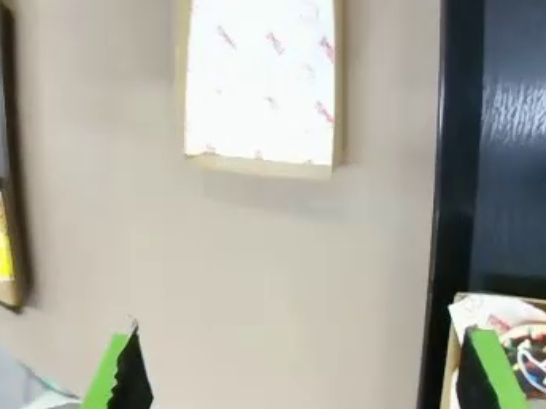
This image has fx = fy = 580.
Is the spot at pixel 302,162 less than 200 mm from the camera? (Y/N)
N
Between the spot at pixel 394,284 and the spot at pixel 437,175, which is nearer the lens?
spot at pixel 437,175
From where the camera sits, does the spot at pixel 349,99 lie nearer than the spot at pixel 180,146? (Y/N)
Y
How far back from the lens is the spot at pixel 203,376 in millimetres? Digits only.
509
